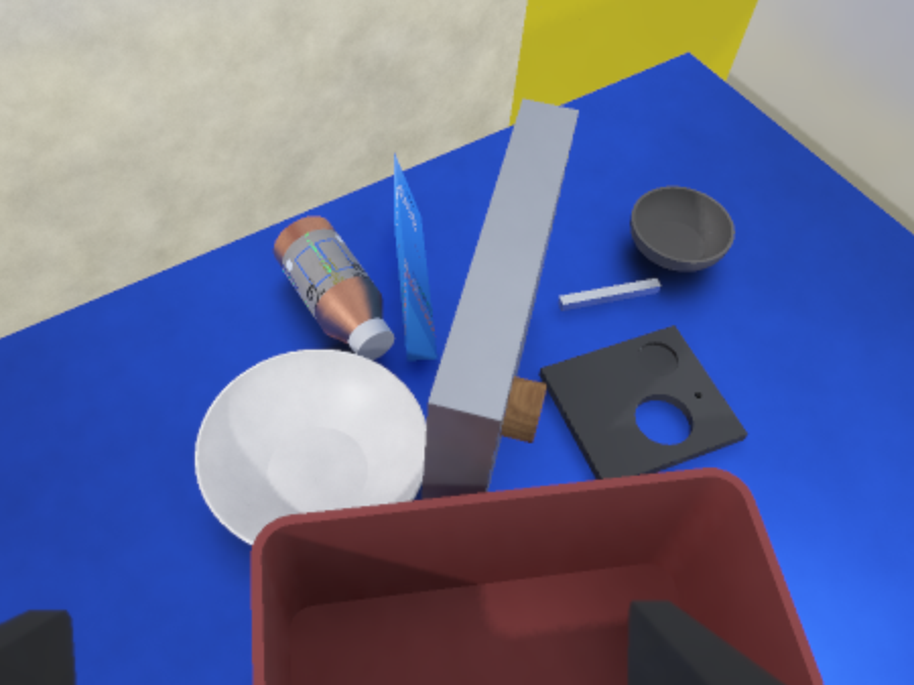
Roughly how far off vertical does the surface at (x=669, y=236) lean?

90 degrees

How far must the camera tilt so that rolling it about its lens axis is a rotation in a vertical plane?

55 degrees

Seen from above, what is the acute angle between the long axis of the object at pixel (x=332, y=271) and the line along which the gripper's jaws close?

59 degrees

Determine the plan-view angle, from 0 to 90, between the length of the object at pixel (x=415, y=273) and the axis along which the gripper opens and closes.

85 degrees

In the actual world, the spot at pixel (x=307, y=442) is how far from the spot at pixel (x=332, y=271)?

5 in

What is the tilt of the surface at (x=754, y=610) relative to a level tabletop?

90 degrees

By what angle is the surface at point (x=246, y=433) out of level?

36 degrees

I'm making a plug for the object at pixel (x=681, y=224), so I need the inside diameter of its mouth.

3 in

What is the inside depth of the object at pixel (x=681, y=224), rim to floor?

1 in

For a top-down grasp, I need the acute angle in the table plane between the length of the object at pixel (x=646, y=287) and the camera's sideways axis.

16 degrees

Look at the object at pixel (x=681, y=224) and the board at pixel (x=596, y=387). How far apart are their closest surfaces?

2 in

